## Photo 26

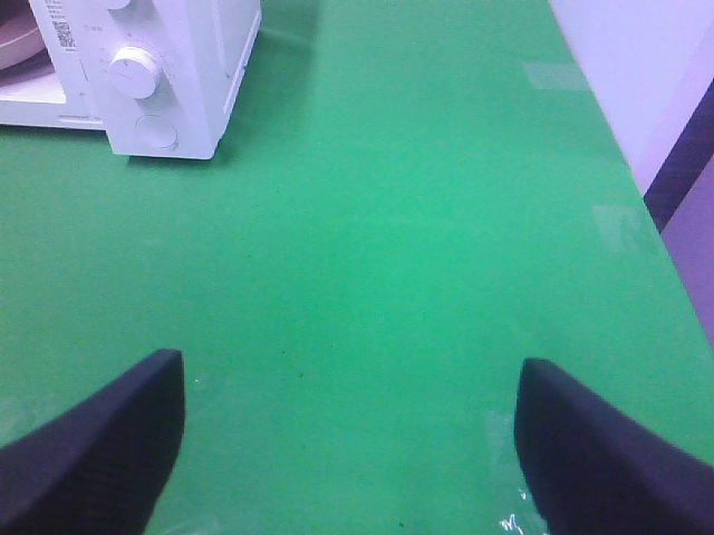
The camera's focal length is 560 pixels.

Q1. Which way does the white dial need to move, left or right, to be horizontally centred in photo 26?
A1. right

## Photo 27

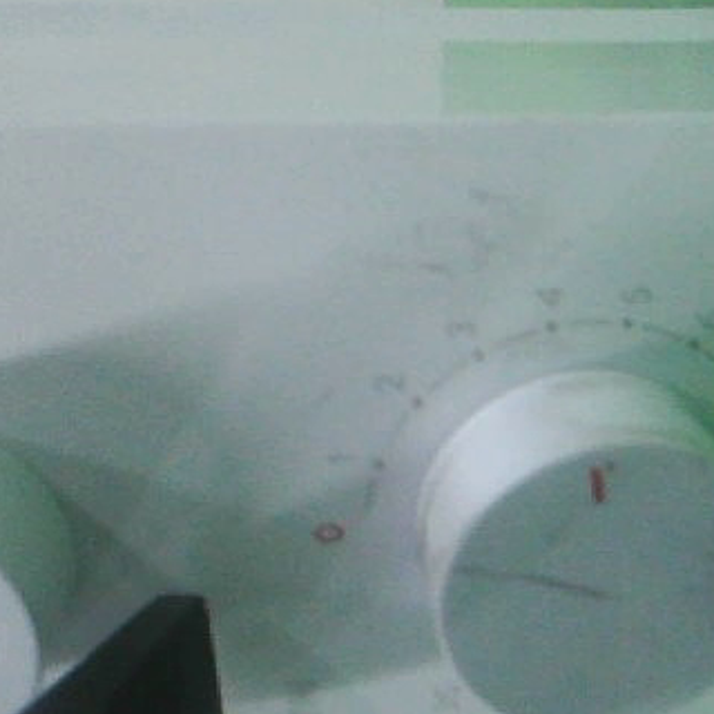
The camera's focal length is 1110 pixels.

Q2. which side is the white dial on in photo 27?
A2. right

